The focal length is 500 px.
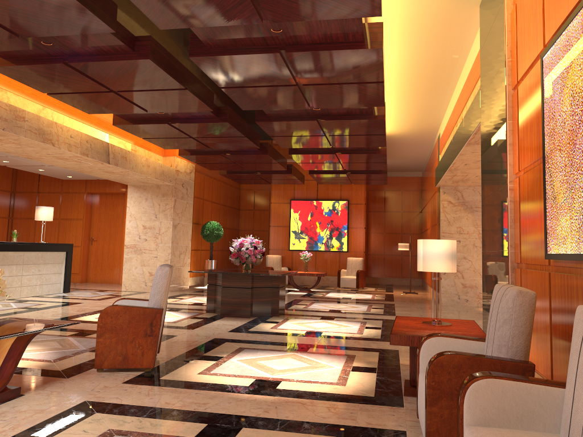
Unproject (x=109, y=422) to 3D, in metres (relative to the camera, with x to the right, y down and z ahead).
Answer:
(-1.18, 1.45, 3.26)

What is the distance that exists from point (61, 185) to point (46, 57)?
32.9ft

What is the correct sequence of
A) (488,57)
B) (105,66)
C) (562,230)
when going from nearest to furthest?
(562,230), (488,57), (105,66)

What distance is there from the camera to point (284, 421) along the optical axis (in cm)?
337

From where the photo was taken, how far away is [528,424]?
2.27m

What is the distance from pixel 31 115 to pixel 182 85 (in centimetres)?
283

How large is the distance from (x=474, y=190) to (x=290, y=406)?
9146 millimetres

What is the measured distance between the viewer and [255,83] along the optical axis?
257 inches

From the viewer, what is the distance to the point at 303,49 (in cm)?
546

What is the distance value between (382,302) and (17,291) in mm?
7789

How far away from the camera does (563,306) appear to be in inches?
128

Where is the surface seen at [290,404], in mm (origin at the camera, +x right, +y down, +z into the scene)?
(-6, 1535, 3758)

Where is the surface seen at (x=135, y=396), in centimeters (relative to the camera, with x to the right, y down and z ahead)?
(-119, 151, 383)

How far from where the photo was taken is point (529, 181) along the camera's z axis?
407 cm

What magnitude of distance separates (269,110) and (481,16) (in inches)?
136

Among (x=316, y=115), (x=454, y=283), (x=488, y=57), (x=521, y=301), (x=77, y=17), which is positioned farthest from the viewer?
(x=454, y=283)

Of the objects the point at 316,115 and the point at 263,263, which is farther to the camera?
the point at 263,263

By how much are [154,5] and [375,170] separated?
10010 millimetres

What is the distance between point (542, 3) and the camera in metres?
3.78

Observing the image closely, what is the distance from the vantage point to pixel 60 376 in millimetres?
4357

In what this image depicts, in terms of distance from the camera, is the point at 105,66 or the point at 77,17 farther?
the point at 105,66

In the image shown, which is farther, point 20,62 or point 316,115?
point 316,115

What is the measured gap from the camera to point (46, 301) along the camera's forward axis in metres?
9.97
